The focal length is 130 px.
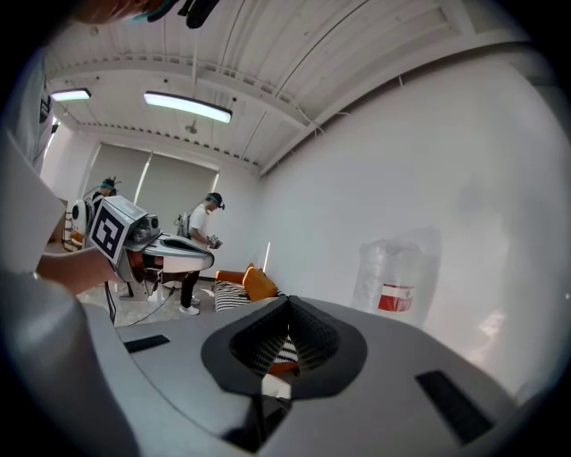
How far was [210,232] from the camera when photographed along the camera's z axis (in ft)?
8.183

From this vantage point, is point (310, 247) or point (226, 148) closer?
point (310, 247)

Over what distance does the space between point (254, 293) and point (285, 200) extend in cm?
127.6

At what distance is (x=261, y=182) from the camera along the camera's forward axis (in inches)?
118.10

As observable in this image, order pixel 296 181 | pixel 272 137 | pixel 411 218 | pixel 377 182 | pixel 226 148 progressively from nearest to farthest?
pixel 411 218 < pixel 377 182 < pixel 296 181 < pixel 272 137 < pixel 226 148

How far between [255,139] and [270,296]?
7.809 feet

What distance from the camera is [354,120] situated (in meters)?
1.030

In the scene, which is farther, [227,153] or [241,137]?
[227,153]

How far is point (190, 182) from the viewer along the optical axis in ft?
7.821

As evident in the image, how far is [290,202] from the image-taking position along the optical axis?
1.732 m

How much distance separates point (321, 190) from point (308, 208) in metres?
0.231

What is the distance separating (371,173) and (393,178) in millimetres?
174

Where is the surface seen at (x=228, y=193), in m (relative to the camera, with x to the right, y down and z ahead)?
(-1.277, -0.782, 2.674)

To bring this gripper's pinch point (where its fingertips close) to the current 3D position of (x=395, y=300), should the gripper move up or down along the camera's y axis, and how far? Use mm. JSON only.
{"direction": "down", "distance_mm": 197}

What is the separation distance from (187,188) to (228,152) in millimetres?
1155

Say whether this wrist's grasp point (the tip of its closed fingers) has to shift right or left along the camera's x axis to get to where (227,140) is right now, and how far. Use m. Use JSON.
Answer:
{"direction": "left", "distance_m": 1.125}

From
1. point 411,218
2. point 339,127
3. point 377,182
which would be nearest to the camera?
point 411,218

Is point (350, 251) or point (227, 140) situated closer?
point (350, 251)

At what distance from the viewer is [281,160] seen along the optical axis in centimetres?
237.5

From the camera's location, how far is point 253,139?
79.10 inches

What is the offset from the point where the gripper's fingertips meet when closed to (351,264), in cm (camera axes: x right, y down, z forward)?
(42.6, 17.8, 72.4)

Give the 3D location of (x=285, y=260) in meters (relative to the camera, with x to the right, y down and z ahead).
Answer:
(-0.043, 0.349, 1.524)

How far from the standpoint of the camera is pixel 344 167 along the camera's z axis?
3.472 ft

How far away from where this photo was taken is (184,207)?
7.667ft

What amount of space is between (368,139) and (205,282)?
10.951 feet

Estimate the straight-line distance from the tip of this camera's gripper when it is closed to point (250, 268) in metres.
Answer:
2.038

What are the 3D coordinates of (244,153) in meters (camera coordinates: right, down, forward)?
(-0.909, -1.561, 2.441)
